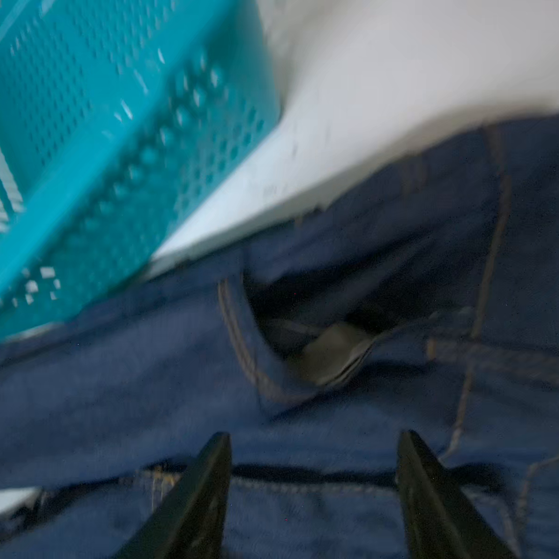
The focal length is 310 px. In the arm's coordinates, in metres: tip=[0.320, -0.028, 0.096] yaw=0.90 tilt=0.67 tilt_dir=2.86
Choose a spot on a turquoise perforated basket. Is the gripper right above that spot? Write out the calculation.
Turquoise perforated basket: at (56, 123)
Spot straight below the gripper: (342, 404)
Error right in the image ≈ -0.244 m
Error up in the image ≈ 0.190 m
Image right, in the arm's axes = (cos(yaw), sin(yaw)) = (cos(0.90), sin(0.90)) = (0.622, 0.783)
Image up, in the arm's axes = (-sin(yaw), cos(yaw)) = (-0.783, 0.622)
Move = error right × image right + error up × image up = -0.244 × (0.622, 0.783) + 0.190 × (-0.783, 0.622) = (-0.301, -0.073) m
Goal = tip + move = (0.320, -0.028) + (-0.301, -0.073) = (0.019, -0.101) m
Length of the move = √((-0.301)² + (-0.073)²) = 0.310 m
Lined up (within 0.02 m)? 0.310 ≥ 0.02, so no
